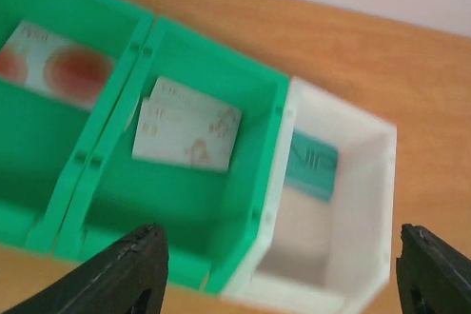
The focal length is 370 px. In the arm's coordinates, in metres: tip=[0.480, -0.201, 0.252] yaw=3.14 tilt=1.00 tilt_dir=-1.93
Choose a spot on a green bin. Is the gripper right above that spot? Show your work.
Green bin: at (179, 203)
Where the gripper would land: (134, 275)
Gap right in the image ≈ 0.027 m
Gap up in the image ≈ 0.058 m
Image right, in the arm's axes = (cos(yaw), sin(yaw)) = (cos(3.14), sin(3.14)) = (-1.000, 0.002)
Image up, in the arm's axes = (-sin(yaw), cos(yaw)) = (-0.002, -1.000)
Move = gap right × image right + gap up × image up = 0.027 × (-1.000, 0.002) + 0.058 × (-0.002, -1.000) = (-0.027, -0.058) m
New position = tip + move = (0.480, -0.201) + (-0.027, -0.058) = (0.453, -0.259) m
Distance to move = √((-0.027)² + (-0.058)²) = 0.064 m
Lined up (within 0.02 m)? 0.064 ≥ 0.02, so no
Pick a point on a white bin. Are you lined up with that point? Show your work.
White bin: at (359, 203)
Where the gripper would land: (134, 275)
Gap right in the image ≈ 0.187 m
Gap up in the image ≈ 0.068 m
Image right, in the arm's axes = (cos(yaw), sin(yaw)) = (cos(3.14), sin(3.14)) = (-1.000, 0.002)
Image up, in the arm's axes = (-sin(yaw), cos(yaw)) = (-0.002, -1.000)
Move = gap right × image right + gap up × image up = 0.187 × (-1.000, 0.002) + 0.068 × (-0.002, -1.000) = (-0.187, -0.068) m
New position = tip + move = (0.480, -0.201) + (-0.187, -0.068) = (0.293, -0.269) m
Distance to move = √((-0.187)² + (-0.068)²) = 0.199 m
Lined up (within 0.02 m)? 0.199 ≥ 0.02, so no
